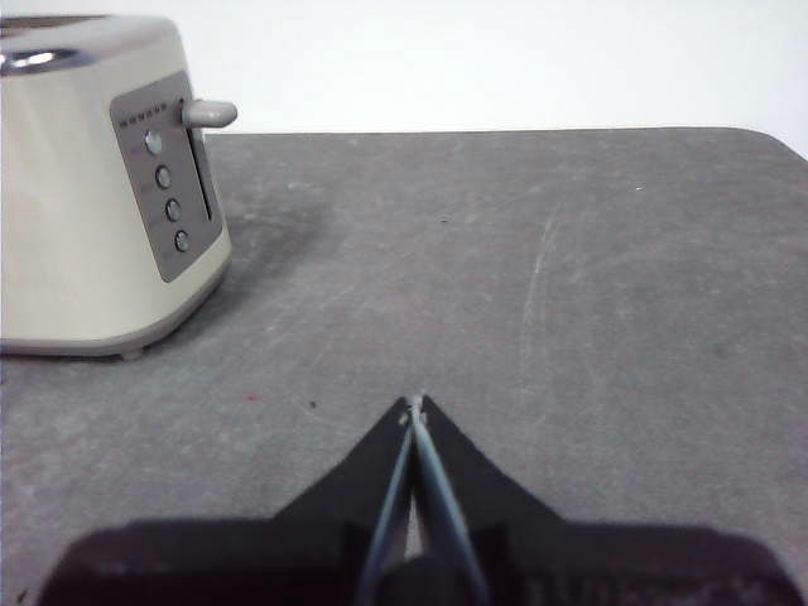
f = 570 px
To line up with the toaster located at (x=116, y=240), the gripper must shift left.
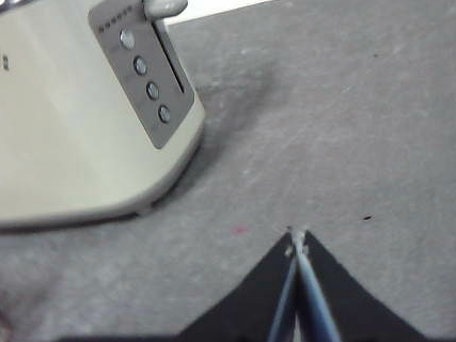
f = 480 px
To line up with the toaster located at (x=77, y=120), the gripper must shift left.
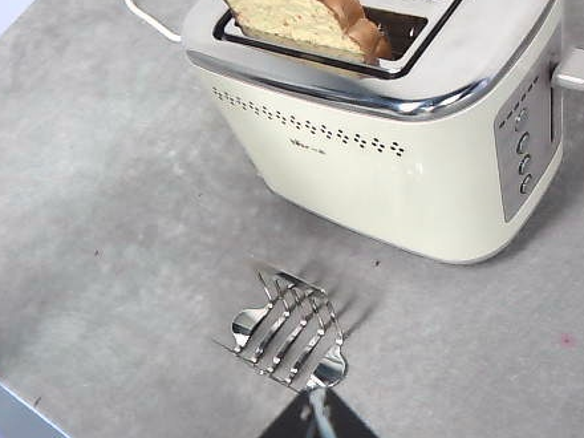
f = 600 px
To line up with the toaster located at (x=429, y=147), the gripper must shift right.
